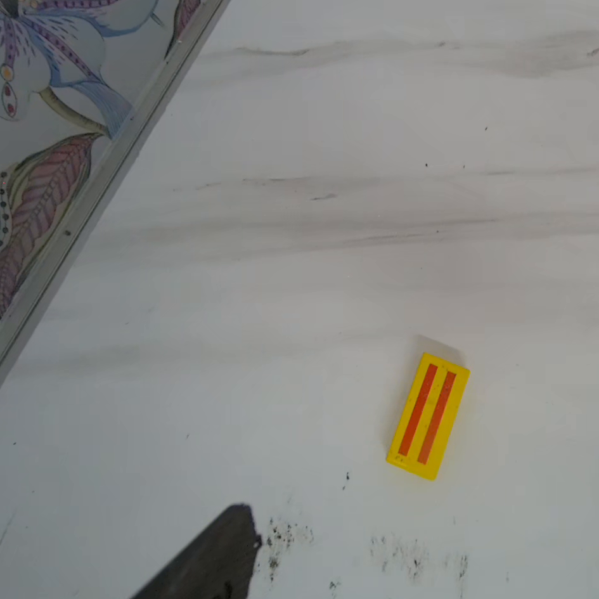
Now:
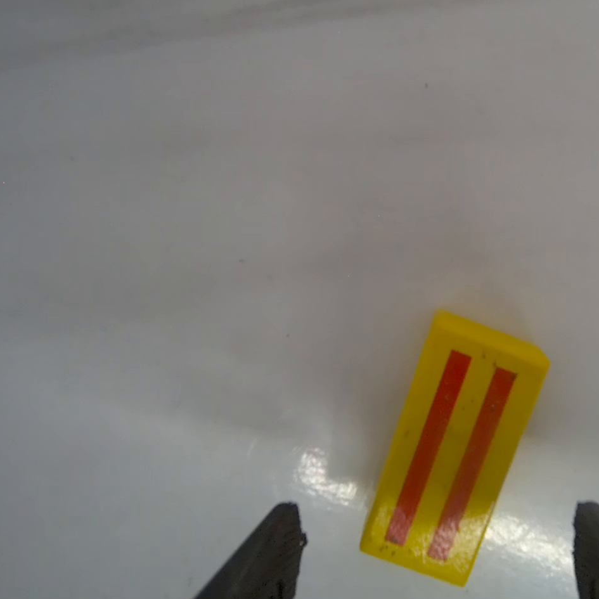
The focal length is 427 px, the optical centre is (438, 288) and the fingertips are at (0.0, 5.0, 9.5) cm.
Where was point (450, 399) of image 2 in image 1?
[428, 384]
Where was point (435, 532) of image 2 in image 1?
[421, 449]
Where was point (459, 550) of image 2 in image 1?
[432, 458]
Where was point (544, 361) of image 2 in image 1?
[468, 370]
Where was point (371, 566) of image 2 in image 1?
[390, 473]
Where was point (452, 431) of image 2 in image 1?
[429, 400]
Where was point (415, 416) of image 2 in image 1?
[413, 392]
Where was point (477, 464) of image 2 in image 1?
[440, 416]
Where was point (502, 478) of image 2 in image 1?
[452, 423]
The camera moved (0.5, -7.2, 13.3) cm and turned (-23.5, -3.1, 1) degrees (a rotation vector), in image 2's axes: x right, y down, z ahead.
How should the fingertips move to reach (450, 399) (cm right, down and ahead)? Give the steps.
Match in image 1: (428, 384)
Lens distortion: small
With the camera's turn undone = (428, 384) rotated by (23.5, 3.1, -1) degrees = (452, 206)
Disparity in y = 206 − 399 = -193 px
Pixels from centre = 206 − 288 = -82 px
Depth = (focal length × move down − pixels from centre × move ahead) / disparity = (427 × (-7.2) − (-82) × 13.3) / (-193) = (-3074.4 − (-1090.6)) / (-193) = -1983.8 / (-193) = 10.3 cm
Right of the camera ≈ 0.3 cm
Down from the camera ≈ 2.5 cm
From the fingertips = (right, down, depth) − fingertips = (0.3, 2.5, 10.3) − (0.0, 5.0, 9.5) = (0.3, -2.5, 0.8) cm
Is that point where the fingertips would close? no
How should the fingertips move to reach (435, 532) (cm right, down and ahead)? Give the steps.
Match in image 1: (421, 449)
Lens distortion: small
With the camera's turn undone = (421, 449) rotated by (23.5, 3.1, -1) degrees = (446, 267)
Disparity in y = 267 − 532 = -265 px
Pixels from centre = 267 − 288 = -21 px
Depth = (focal length × move down − pixels from centre × move ahead) / disparity = (427 × (-7.2) − (-21) × 13.3) / (-265) = (-3074.4 − (-279.3)) / (-265) = -2795.1 / (-265) = 10.5 cm
Right of the camera ≈ -0.1 cm
Down from the camera ≈ 5.6 cm
From the fingertips = (right, down, depth) − fingertips = (-0.1, 5.6, 10.5) − (0.0, 5.0, 9.5) = (-0.1, 0.6, 1.0) cm
Is that point where the fingertips would close? maybe
